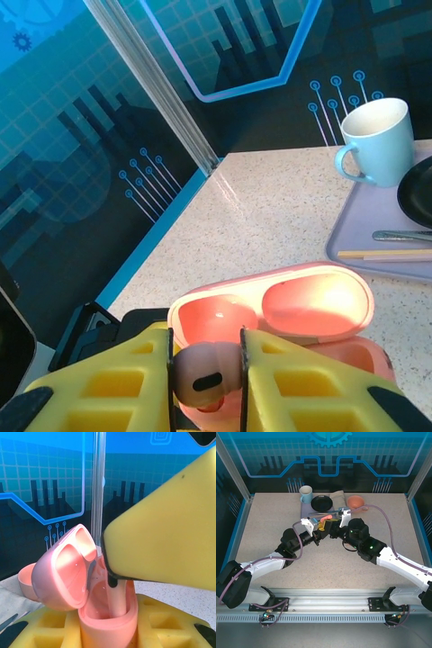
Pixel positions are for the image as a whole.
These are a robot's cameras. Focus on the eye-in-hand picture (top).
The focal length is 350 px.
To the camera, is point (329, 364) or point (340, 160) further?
point (340, 160)

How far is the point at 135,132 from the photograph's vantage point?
76.8 cm

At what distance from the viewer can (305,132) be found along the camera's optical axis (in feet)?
2.229

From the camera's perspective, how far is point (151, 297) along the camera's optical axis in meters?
0.621

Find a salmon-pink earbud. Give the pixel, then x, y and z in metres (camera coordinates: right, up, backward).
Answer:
(203, 371), at (-0.003, -0.035, -0.078)

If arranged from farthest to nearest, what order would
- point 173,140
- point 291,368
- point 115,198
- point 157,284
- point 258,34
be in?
point 173,140, point 115,198, point 157,284, point 258,34, point 291,368

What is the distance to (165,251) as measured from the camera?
69.9 cm

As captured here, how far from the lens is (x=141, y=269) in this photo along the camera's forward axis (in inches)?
27.45

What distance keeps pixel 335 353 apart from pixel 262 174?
63.7 cm

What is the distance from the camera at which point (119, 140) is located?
741 millimetres

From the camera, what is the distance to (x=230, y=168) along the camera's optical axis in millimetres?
802

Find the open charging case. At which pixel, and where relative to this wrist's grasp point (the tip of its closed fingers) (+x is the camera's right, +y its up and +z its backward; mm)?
[301,310], offset (26, 8, -9)

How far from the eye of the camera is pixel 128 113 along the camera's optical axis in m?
0.752

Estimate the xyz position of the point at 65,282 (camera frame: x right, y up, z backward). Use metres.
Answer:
(-0.295, -0.132, -0.679)

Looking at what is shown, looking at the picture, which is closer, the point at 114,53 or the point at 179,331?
the point at 179,331

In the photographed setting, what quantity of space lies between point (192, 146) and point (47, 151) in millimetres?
340

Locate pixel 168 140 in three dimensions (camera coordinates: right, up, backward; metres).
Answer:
(-0.112, 0.178, -0.832)

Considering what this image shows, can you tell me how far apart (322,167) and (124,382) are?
613 mm

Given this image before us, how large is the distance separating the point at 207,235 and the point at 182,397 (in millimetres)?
590
